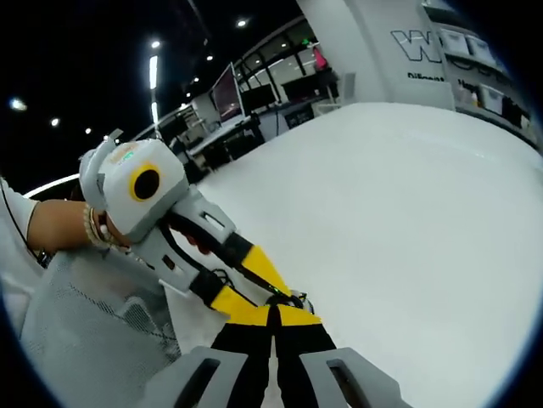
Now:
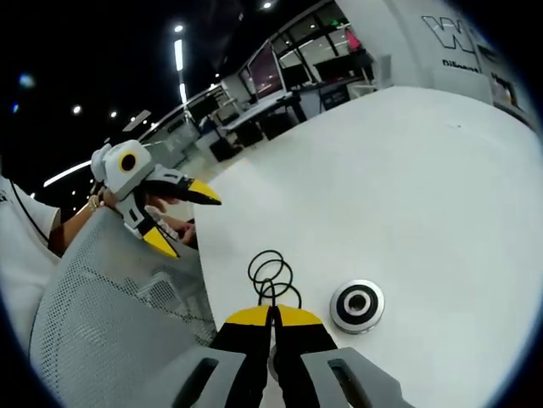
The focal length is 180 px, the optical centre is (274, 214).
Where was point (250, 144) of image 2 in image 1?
[217, 166]
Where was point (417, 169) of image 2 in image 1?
[355, 182]
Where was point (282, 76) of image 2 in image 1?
[241, 101]
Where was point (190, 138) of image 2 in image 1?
hidden
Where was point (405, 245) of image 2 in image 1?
[332, 252]
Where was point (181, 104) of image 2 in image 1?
[153, 124]
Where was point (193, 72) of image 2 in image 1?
[166, 91]
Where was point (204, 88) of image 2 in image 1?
[175, 108]
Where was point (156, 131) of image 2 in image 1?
hidden
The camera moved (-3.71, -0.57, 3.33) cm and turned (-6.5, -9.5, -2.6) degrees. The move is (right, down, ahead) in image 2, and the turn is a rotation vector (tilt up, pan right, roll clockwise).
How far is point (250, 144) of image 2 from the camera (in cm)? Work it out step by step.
In image 1: (217, 166)
Lens distortion: small
Without the rotation = (217, 166) rotated by (6.5, 9.5, 2.6) degrees = (250, 144)
Parallax in x = 250 - 250 = 0 px, too small to triangulate
Depth by eye ≈ 329.7 cm
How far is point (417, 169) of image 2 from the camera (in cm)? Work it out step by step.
In image 1: (355, 182)
Lens distortion: too large to triangulate
Depth by eye ≈ 18.9 cm
